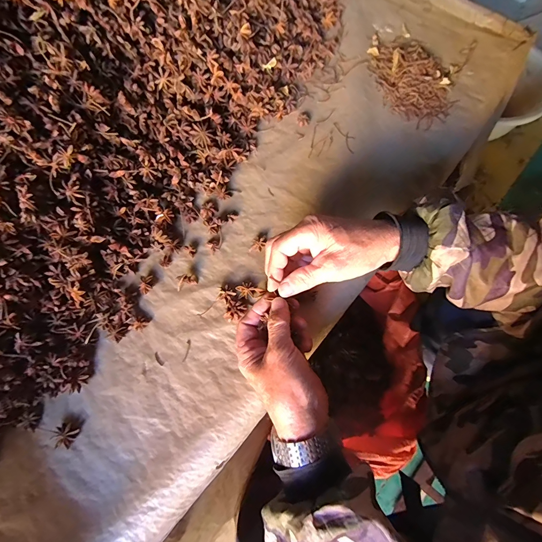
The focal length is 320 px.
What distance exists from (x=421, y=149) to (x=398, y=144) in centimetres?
3.4

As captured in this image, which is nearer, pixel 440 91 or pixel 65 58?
pixel 65 58

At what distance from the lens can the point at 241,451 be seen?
525 mm

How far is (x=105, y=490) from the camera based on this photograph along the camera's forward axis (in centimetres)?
33.9

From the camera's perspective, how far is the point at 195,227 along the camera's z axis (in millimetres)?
447

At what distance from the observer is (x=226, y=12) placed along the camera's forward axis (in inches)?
17.99

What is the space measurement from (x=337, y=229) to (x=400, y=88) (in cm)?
32.9

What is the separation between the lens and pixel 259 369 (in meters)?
0.299

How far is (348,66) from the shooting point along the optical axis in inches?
20.30

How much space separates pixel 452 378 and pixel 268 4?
61.8cm

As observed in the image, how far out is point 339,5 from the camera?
1.858 ft

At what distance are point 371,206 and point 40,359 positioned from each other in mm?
450

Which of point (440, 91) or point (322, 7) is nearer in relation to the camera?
point (440, 91)

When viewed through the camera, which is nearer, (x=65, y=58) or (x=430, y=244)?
(x=430, y=244)

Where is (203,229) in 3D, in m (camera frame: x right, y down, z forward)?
(-0.096, -0.059, 0.447)

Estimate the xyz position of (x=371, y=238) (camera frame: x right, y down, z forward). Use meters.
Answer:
(0.095, -0.031, 0.299)

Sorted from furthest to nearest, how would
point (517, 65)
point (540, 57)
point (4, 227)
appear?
point (540, 57), point (517, 65), point (4, 227)

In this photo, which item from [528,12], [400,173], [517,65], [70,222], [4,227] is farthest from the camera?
[528,12]

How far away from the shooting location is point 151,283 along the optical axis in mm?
416

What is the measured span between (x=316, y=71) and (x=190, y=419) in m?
0.548

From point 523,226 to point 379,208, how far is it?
156mm

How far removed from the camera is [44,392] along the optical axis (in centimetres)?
37.6

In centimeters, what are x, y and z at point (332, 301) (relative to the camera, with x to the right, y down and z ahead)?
(7.7, 3.8, 39.3)
